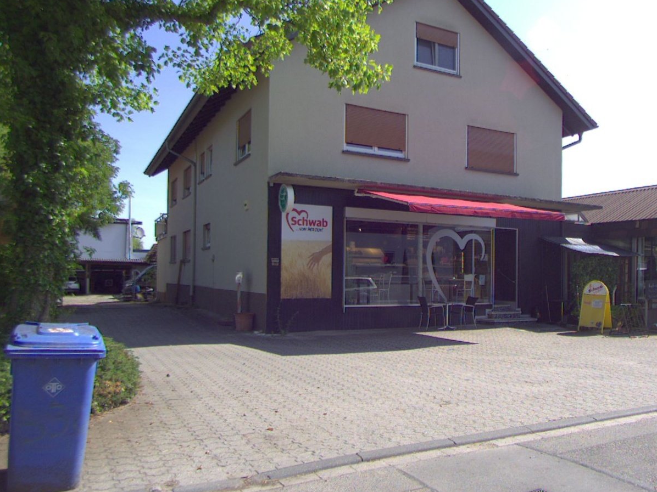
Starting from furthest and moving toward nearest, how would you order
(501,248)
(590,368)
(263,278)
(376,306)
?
(501,248) → (376,306) → (263,278) → (590,368)

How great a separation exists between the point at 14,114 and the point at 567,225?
1582cm

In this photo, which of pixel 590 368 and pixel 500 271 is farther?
pixel 500 271

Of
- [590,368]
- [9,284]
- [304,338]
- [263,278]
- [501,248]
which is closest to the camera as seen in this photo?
[9,284]

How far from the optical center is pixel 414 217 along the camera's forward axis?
14814 mm

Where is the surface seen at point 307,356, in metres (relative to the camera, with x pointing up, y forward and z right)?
(-1.86, 9.45, -0.37)

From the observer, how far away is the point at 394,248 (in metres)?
20.9

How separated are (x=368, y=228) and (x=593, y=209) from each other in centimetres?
817

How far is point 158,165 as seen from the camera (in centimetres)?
2686

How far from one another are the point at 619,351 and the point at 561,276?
7.01 meters

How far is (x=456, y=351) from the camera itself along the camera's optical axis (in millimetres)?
10319

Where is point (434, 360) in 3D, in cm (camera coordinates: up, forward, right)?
(-195, 940, 187)

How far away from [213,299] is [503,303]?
9331mm

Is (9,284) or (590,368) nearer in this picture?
(9,284)

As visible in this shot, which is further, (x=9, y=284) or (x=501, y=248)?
(x=501, y=248)

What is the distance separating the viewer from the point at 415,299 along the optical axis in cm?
1491

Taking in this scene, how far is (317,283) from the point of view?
13656 millimetres

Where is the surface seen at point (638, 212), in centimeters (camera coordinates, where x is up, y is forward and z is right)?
(103, 1673, 992)

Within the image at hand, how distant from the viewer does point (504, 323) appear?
14752 millimetres

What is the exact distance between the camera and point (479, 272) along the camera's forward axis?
17.2m

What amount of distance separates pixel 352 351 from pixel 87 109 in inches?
233

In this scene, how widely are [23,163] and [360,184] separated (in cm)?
836

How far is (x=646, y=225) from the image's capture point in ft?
52.1
